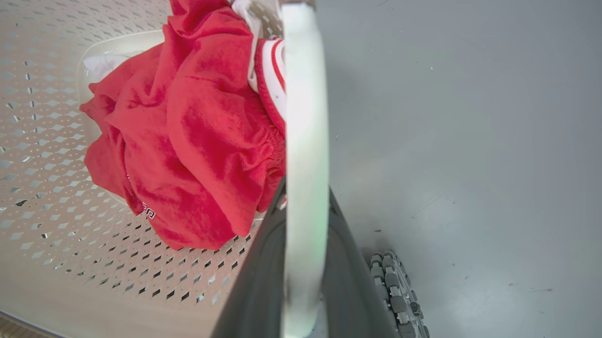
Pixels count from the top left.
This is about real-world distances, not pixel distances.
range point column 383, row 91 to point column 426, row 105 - 4 centimeters
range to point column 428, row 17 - 21 centimeters
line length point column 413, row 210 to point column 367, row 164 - 7 centimeters
